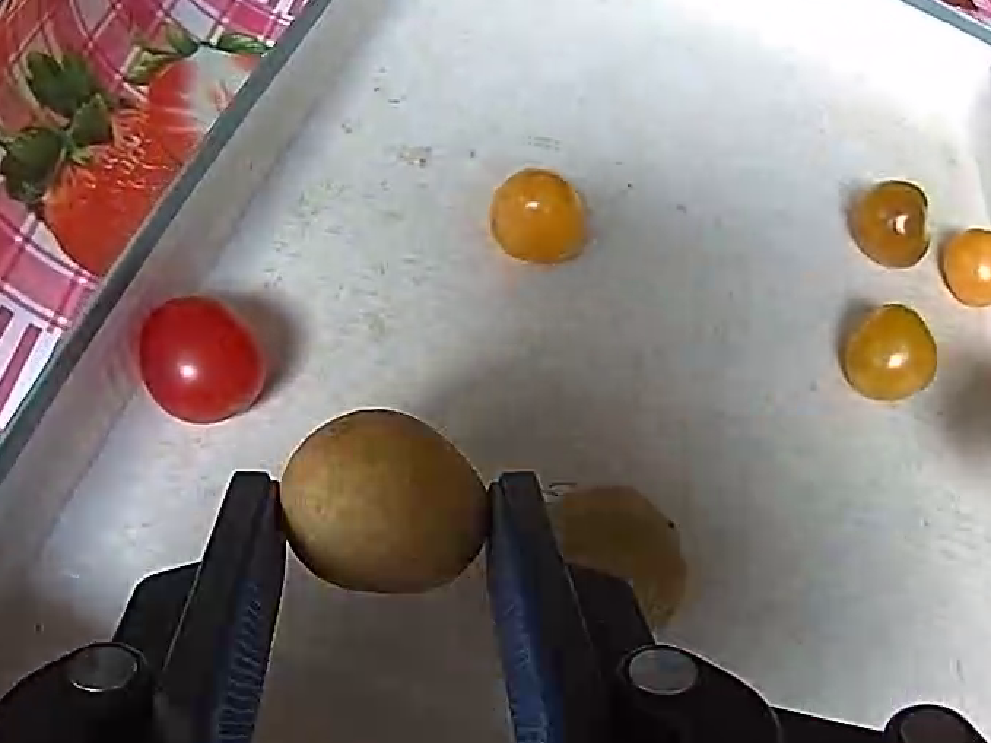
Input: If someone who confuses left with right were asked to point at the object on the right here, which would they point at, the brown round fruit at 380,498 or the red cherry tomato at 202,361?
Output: The red cherry tomato.
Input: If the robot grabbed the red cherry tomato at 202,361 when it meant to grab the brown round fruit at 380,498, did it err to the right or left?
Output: Left.
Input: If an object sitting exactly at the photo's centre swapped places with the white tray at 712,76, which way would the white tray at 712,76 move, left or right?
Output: Left.
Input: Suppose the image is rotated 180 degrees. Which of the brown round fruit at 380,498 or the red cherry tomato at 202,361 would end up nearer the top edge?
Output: The brown round fruit.
